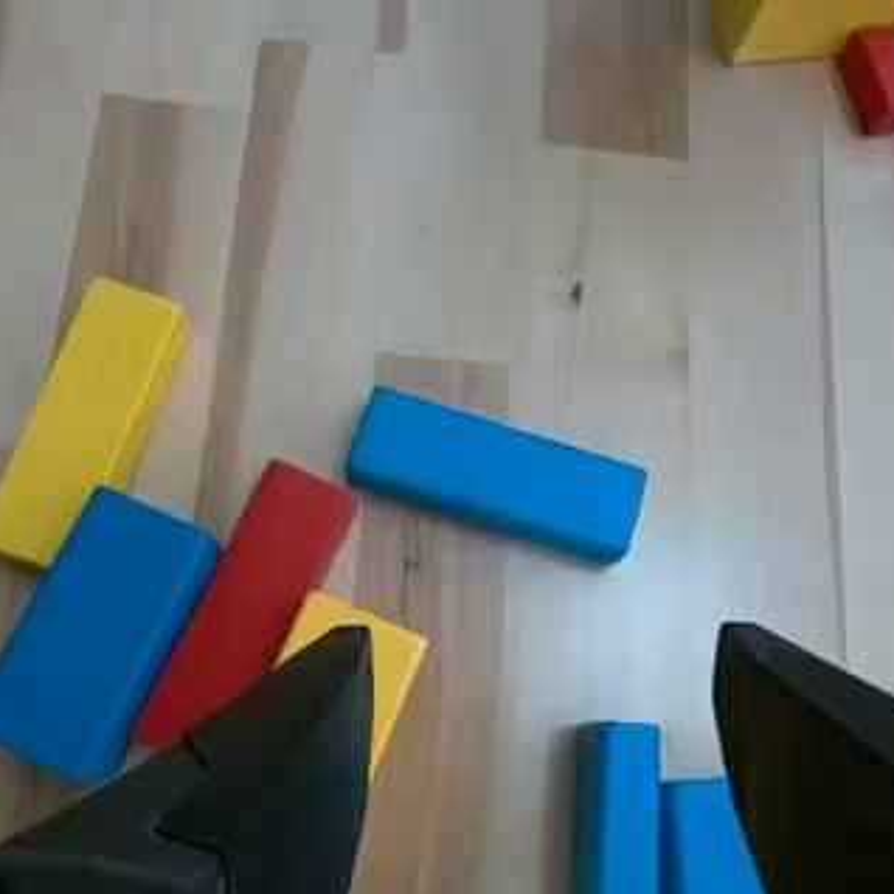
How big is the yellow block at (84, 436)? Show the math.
Physical span ≈ 7.4 cm
Edge pixels: (28, 560), (149, 294)
Span in pixels = √((149 − 28)² + (560 − 294)²) = 292 px
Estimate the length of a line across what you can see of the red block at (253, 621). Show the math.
Physical span ≈ 2.1 cm
Edge pixels: (203, 596), (283, 637)
Span in pixels = √((283 − 203)² + (637 − 596)²) = 90 px
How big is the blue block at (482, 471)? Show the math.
Physical span ≈ 7.4 cm
Edge pixels: (358, 433), (638, 520)
Span in pixels = √((638 − 358)² + (520 − 433)²) = 293 px
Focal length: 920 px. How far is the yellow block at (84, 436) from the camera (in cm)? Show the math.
Depth = focal length × physical span ÷ span in pixels = 920 × 7.4 ÷ 292 = 23.3 cm
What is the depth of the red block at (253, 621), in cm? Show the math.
Depth = focal length × physical span ÷ span in pixels = 920 × 2.1 ÷ 90 = 21.5 cm
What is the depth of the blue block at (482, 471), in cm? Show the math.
Depth = focal length × physical span ÷ span in pixels = 920 × 7.4 ÷ 293 = 23.2 cm
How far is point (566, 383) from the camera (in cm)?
25.7
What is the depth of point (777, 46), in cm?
28.5
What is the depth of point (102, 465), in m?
0.22
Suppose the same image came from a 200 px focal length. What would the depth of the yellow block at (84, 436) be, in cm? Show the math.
Depth = focal length × physical span ÷ span in pixels = 200 × 7.4 ÷ 292 = 5.1 cm
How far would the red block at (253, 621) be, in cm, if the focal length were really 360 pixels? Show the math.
Depth = focal length × physical span ÷ span in pixels = 360 × 2.1 ÷ 90 = 8.4 cm
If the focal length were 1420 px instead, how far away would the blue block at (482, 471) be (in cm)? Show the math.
Depth = focal length × physical span ÷ span in pixels = 1420 × 7.4 ÷ 293 = 35.9 cm
